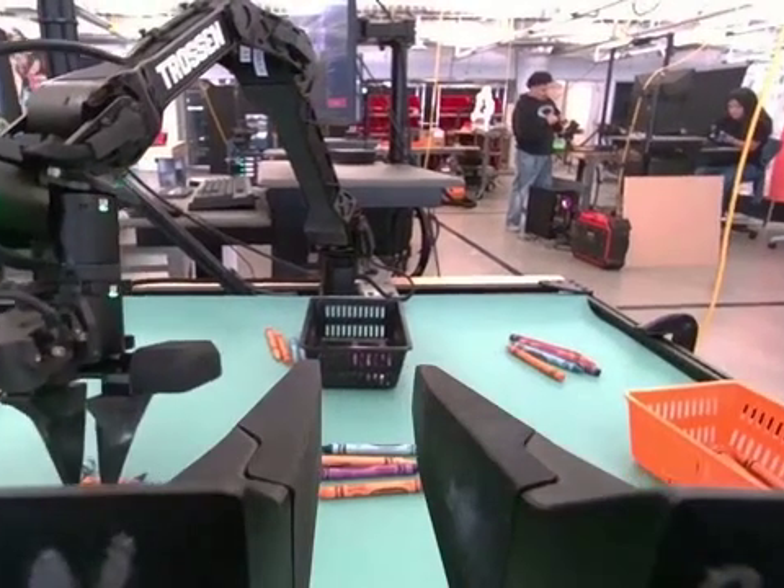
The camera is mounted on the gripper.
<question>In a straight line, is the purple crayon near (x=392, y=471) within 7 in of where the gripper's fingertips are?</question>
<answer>Nope.</answer>
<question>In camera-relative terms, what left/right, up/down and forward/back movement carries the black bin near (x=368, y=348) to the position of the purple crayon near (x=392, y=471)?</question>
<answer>Right by 0.4 in, then down by 3.4 in, then back by 4.3 in.</answer>
